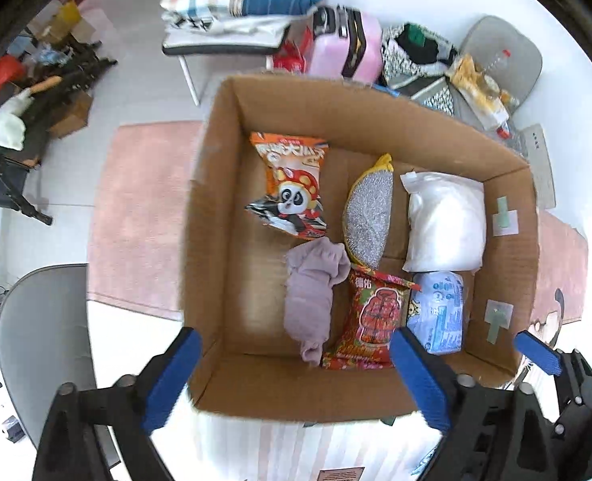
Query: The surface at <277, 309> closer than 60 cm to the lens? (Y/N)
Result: Y.
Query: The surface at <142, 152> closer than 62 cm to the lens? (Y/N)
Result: Y.
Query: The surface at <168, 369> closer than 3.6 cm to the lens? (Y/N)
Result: N.
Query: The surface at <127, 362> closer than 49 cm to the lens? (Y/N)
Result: Y.
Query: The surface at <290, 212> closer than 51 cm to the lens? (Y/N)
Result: Y.
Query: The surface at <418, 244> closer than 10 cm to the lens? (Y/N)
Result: N.
